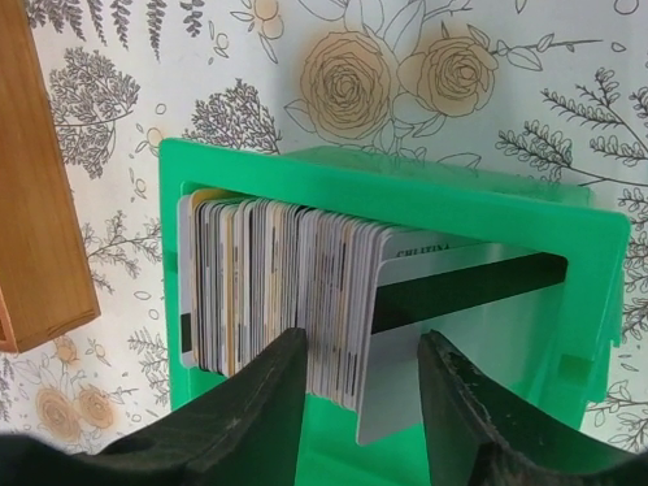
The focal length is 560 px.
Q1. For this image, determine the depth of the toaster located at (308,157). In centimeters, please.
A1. Not in frame

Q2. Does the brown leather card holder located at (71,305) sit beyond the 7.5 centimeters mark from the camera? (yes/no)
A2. Can't see any brown leather card holder

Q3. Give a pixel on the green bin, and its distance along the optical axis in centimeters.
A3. (588,280), 11.5 centimeters

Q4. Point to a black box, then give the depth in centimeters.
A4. Not in this picture

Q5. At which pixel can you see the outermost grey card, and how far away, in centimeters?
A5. (462,317), 15.3 centimeters

